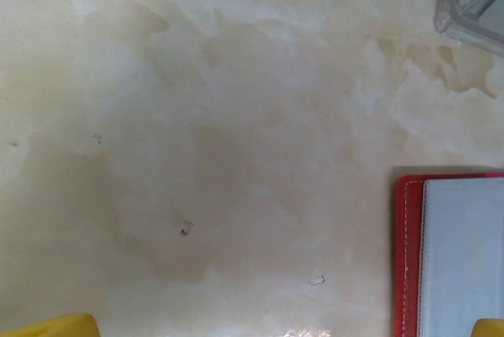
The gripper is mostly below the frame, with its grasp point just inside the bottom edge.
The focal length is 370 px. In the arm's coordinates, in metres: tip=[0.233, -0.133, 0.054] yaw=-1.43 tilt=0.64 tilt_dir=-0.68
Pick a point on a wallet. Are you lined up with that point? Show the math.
Wallet: pixel (491, 244)
Going straight down, the gripper lands at: (226, 293)
Offset right in the picture ≈ 0.132 m
Offset up in the picture ≈ 0.010 m
Picture right, in the arm's axes = (cos(yaw), sin(yaw)) = (cos(-1.43), sin(-1.43)) = (0.140, -0.990)
Picture up, in the arm's axes = (-sin(yaw), cos(yaw)) = (0.990, 0.140)
Move = offset right * picture right + offset up * picture up = 0.132 * (0.140, -0.990) + 0.010 * (0.990, 0.140) = (0.028, -0.129) m
Target = tip + move = (0.233, -0.133) + (0.028, -0.129) = (0.261, -0.262) m
Length of the move = sqrt(0.028^2 + (-0.129)^2) = 0.132 m
Lined up (within 0.02 m)? 0.132 >= 0.02, so no
